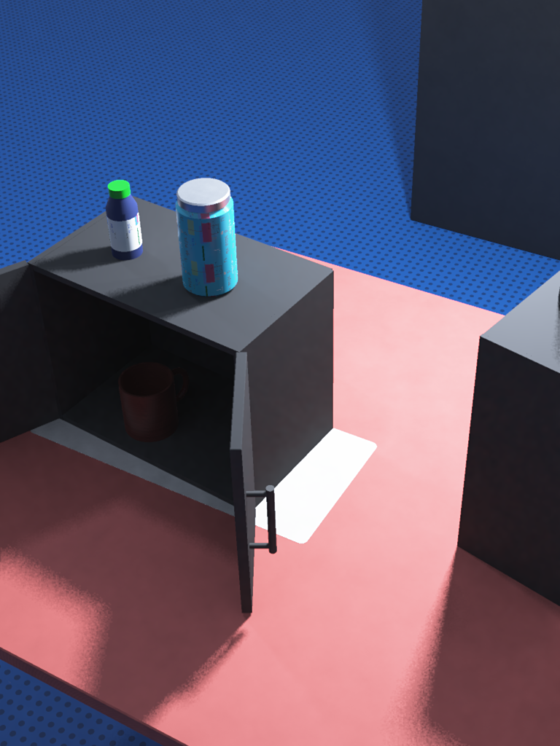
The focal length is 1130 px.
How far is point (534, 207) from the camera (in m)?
3.25
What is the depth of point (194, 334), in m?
1.50
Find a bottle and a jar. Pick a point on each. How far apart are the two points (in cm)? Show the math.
Bottle: pixel (123, 222), depth ≈ 159.9 cm
Jar: pixel (206, 237), depth ≈ 149.3 cm
Offset in the image plane ≈ 12.9 cm
Depth offset = 159.9 − 149.3 = 10.6 cm
Distance = √(offset in the image plane² + depth offset²) = √(12.9² + 10.6²) = 16.7 cm
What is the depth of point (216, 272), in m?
1.53
